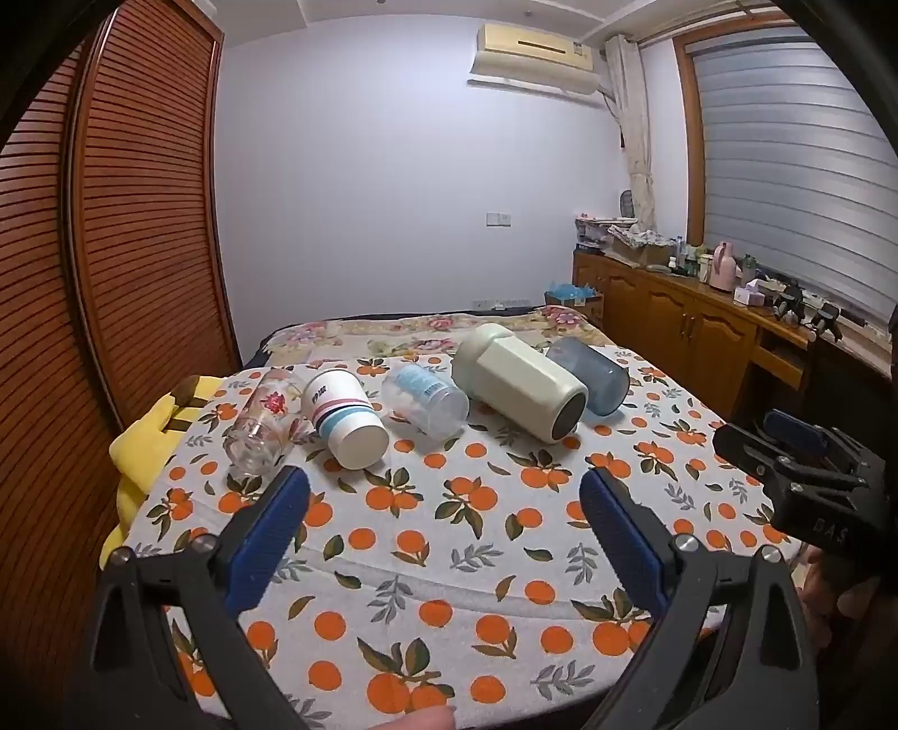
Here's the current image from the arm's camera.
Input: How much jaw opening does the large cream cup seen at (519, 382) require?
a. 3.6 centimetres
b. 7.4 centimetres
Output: b
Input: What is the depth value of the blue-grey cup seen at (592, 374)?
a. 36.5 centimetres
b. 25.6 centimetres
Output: a
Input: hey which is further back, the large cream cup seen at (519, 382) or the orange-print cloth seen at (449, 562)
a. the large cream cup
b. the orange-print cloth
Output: a
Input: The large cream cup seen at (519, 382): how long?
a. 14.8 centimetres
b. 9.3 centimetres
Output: a
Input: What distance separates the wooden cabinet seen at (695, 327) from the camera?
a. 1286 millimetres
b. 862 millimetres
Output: a
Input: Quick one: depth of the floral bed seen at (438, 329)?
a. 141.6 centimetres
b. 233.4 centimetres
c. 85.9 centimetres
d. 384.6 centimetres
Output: a
